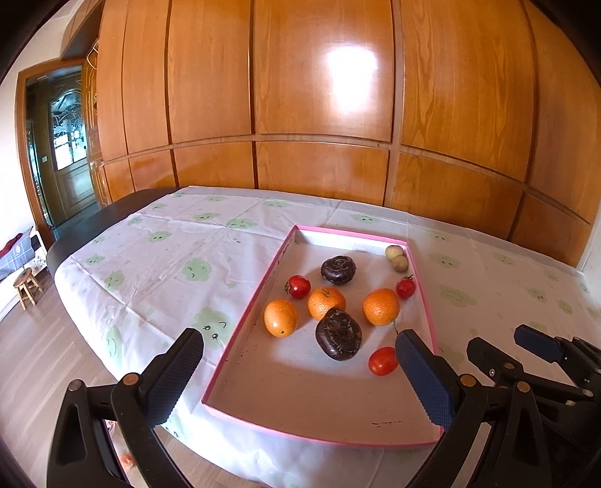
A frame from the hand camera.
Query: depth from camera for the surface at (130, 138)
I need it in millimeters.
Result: Depth: 739 millimeters.
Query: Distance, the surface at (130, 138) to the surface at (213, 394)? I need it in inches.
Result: Somewhere around 44.8 inches.
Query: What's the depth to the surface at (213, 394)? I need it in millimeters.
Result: Roughly 157 millimeters from the viewpoint.
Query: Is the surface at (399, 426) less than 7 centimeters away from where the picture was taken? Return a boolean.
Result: False
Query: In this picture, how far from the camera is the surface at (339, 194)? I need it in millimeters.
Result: About 584 millimeters.
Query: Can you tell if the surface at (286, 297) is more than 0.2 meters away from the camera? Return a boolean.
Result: True
